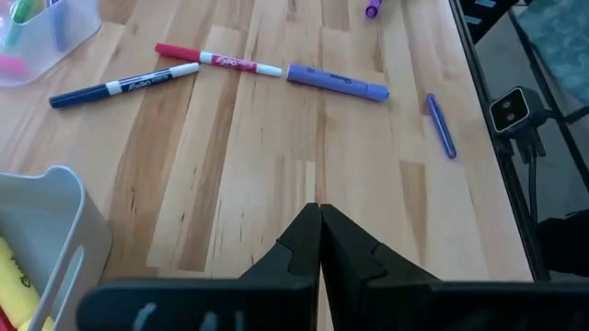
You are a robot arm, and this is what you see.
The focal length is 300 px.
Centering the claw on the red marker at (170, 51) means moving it 145 mm left and 65 mm up.
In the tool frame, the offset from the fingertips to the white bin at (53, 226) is 193 mm left, 62 mm down and 97 mm forward.
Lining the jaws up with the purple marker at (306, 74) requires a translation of 1 mm left and 40 mm up.
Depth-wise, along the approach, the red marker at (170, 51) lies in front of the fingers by 241 mm.
